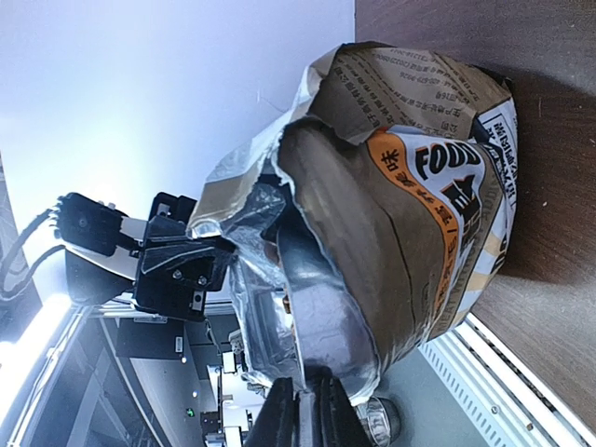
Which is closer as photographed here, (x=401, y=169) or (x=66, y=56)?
(x=401, y=169)

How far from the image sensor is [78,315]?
667 millimetres

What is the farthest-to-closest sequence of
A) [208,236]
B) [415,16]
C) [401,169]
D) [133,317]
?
1. [133,317]
2. [415,16]
3. [208,236]
4. [401,169]

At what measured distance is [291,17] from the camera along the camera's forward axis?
612 millimetres

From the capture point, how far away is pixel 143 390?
3689 mm

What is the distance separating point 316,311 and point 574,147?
0.25 meters

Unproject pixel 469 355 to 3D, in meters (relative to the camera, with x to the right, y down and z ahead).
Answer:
(0.209, 0.167, 0.334)

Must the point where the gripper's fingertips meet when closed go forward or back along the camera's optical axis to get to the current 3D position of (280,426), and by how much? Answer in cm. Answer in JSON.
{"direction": "back", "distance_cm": 2.8}

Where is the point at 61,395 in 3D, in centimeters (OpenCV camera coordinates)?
(-247.4, 178.3, 223.8)

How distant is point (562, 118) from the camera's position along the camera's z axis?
0.20 m

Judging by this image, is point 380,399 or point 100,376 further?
point 100,376

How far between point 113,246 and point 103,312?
2.411 feet

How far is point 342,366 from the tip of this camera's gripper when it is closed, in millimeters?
14

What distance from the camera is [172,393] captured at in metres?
4.62

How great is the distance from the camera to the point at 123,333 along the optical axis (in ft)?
2.72

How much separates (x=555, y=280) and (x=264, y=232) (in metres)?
0.26

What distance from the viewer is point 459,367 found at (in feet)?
1.15

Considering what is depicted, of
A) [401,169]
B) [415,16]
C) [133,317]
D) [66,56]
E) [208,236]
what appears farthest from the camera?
[133,317]

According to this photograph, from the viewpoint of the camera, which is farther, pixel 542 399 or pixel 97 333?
pixel 97 333

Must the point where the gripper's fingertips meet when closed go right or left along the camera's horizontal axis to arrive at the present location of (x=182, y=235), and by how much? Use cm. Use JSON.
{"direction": "left", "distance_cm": 8.3}

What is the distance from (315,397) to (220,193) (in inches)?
4.83

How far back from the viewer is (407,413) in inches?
18.88

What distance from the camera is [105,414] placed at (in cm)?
292.9

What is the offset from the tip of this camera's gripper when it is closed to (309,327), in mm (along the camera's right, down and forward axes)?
(0, -21, 5)

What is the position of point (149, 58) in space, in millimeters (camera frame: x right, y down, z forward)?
(-343, -365, 584)

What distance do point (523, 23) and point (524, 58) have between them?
0.118 feet

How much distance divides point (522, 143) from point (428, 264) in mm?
204
